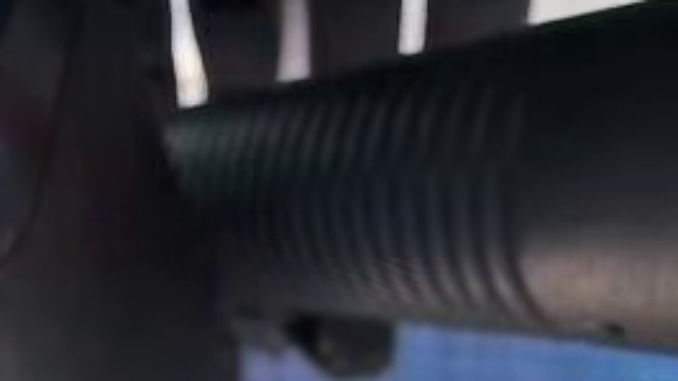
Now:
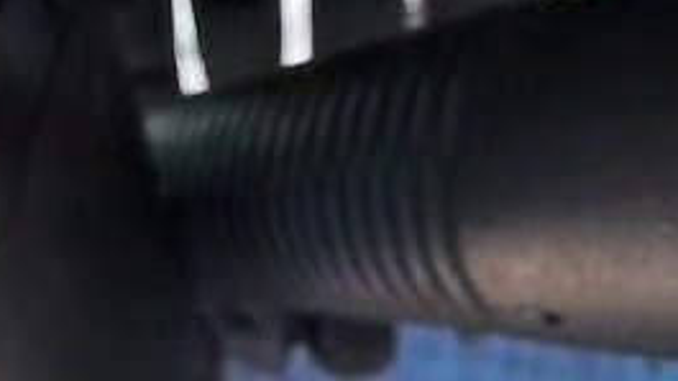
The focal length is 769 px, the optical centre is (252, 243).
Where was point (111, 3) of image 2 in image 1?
on the gripper
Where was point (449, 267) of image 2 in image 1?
moved
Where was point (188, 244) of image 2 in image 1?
moved
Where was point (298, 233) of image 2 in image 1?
moved
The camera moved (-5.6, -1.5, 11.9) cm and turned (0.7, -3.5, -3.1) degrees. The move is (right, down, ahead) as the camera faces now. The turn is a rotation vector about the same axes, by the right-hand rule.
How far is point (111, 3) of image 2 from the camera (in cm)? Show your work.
Match in image 1: it moves with the camera, so can't triangulate
Depth by eye ≈ 7.5 cm
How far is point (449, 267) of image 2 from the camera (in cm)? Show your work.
Match in image 1: it moved, so can't triangulate
Depth by eye ≈ 7.8 cm
